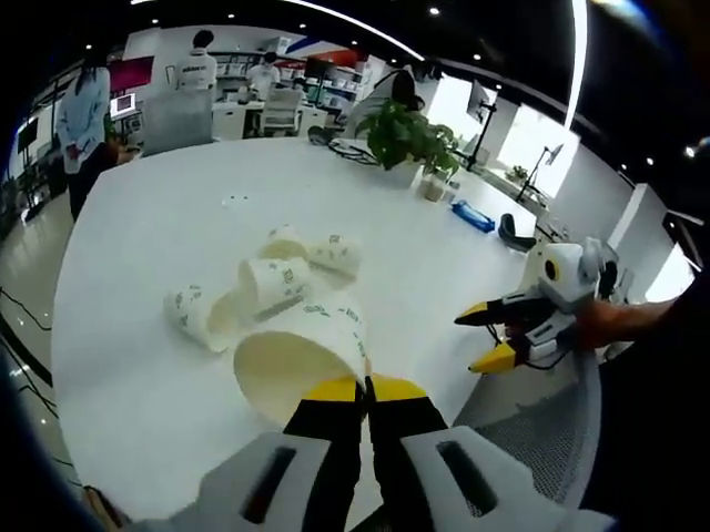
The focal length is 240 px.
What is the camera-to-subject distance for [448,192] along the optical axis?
84.4cm

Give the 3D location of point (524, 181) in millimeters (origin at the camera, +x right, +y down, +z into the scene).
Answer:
(2903, -1526, 3237)

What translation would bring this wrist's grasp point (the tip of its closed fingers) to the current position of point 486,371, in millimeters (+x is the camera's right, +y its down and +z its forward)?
(131, 57, 75)

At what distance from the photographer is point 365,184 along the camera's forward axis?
2.466ft

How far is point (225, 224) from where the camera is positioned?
411mm

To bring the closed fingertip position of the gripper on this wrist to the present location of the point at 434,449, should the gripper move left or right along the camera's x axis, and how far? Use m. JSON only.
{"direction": "right", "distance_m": 0.023}

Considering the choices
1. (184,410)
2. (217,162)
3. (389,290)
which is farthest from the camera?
(217,162)

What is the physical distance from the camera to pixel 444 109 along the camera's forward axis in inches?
181.01

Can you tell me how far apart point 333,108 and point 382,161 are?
5068 mm

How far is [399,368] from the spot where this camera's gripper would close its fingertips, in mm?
198

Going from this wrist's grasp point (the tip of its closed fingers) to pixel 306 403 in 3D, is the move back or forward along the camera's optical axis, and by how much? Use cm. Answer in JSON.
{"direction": "back", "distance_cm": 4.4}

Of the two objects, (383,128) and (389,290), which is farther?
(383,128)

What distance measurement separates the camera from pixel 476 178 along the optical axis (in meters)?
1.67

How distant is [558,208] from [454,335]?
5820mm

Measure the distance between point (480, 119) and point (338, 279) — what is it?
2317 mm

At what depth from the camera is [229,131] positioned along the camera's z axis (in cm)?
201.8

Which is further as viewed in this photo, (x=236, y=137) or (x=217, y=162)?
(x=236, y=137)

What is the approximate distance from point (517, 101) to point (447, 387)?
6.39 metres

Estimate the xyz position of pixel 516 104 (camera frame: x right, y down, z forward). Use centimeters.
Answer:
(370.5, -386.6, 364.8)

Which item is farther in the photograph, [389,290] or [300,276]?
[389,290]

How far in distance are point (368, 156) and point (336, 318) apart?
1.07m

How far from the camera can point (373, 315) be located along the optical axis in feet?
1.16

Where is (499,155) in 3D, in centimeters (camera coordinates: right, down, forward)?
(329.2, -263.9, 440.9)

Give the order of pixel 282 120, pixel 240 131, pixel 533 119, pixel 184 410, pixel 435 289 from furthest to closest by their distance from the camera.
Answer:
pixel 533 119 > pixel 282 120 > pixel 240 131 > pixel 435 289 > pixel 184 410

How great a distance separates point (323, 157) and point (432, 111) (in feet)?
18.36

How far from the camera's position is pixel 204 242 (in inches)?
14.17

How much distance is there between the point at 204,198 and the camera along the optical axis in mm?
456
